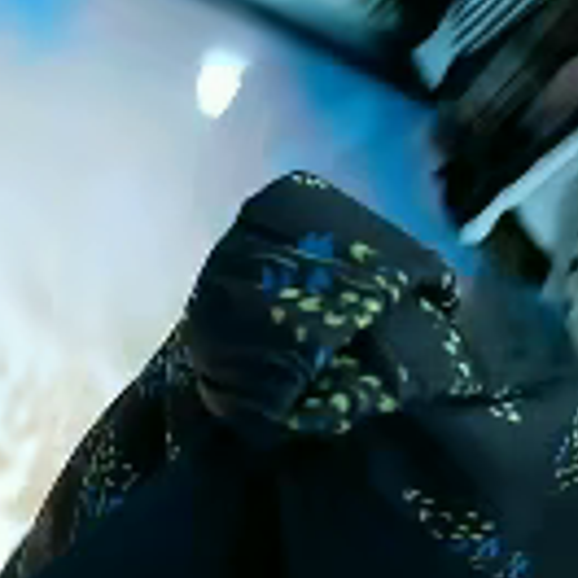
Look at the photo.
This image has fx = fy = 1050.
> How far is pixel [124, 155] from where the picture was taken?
88.0 cm.
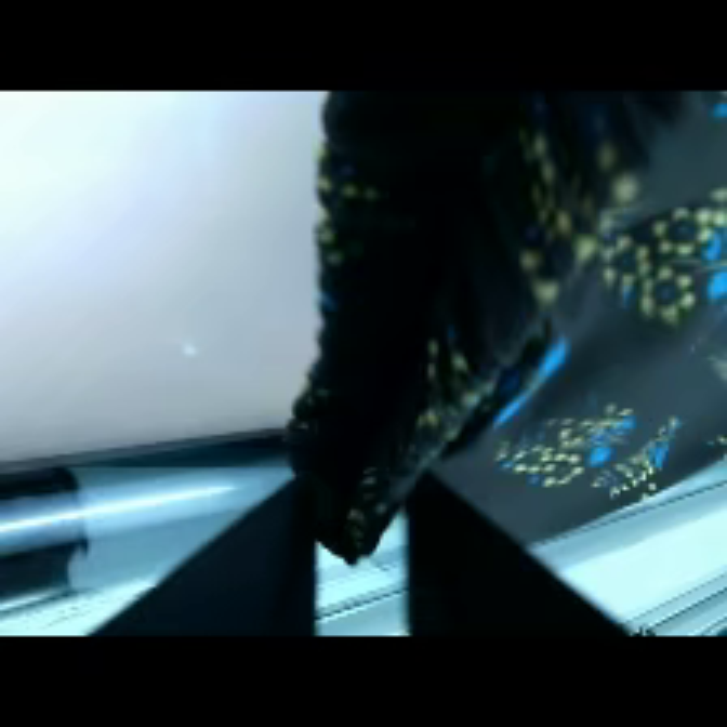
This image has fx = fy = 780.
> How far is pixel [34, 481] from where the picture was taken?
13.7 cm.
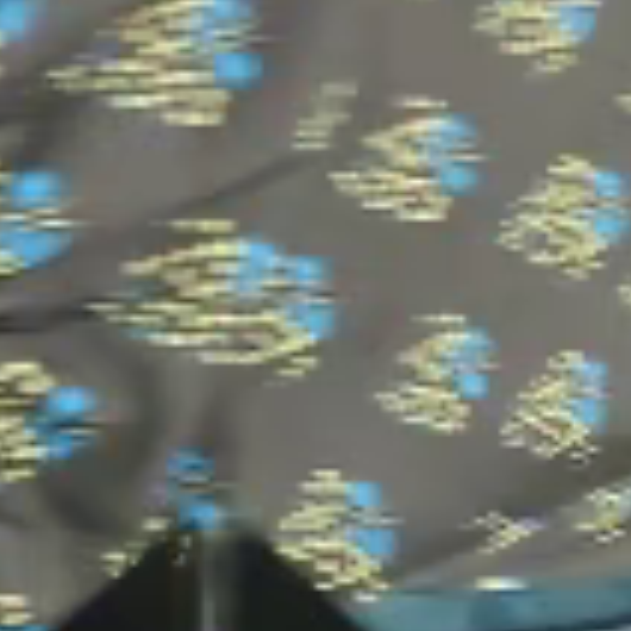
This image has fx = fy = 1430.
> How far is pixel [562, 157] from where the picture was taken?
37.3 cm.
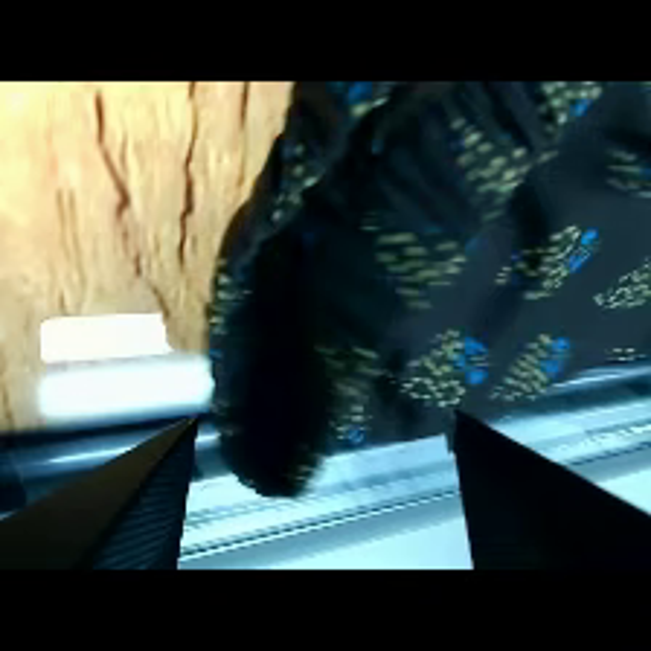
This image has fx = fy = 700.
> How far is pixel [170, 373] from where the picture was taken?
21.5 cm.
